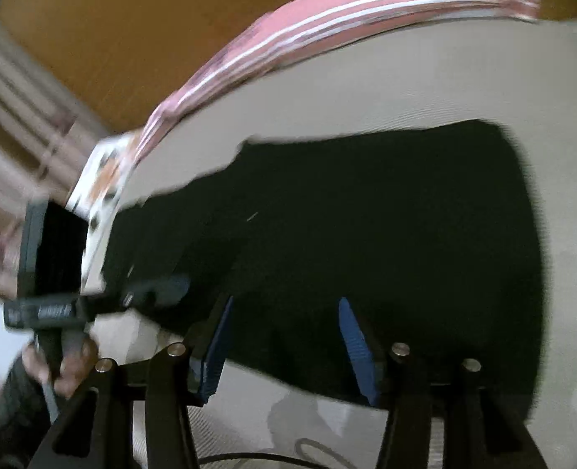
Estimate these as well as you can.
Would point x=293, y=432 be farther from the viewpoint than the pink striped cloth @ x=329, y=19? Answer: No.
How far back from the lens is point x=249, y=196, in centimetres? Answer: Around 27.1cm.
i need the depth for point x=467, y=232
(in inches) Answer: Around 5.7in.
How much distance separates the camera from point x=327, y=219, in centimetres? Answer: Around 21.0cm.
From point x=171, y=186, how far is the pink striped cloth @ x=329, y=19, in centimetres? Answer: Around 41.5cm.
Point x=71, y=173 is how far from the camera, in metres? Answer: Around 0.810m.
